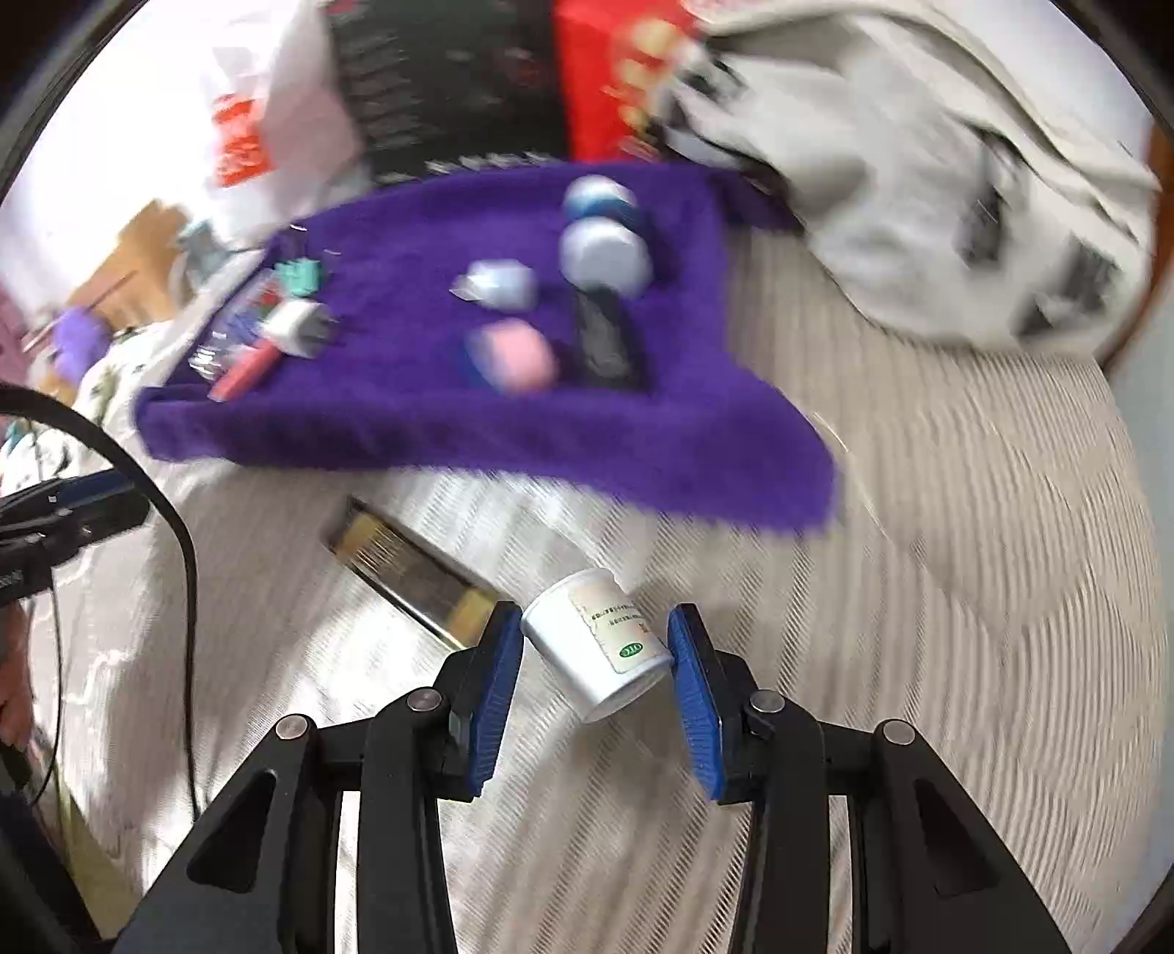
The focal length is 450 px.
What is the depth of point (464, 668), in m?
0.080
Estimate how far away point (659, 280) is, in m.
0.205
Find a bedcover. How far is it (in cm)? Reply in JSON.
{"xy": [954, 588], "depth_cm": 12.7}
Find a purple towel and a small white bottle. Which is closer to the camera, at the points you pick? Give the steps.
Purple towel: pixel (441, 441), depth ≈ 15.0 cm
Small white bottle: pixel (599, 643), depth ≈ 10.2 cm
Comparison: 10.2 < 15.0
Answer: small white bottle
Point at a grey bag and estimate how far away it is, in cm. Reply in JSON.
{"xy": [918, 184], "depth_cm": 11.6}
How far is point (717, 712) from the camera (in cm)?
7.2
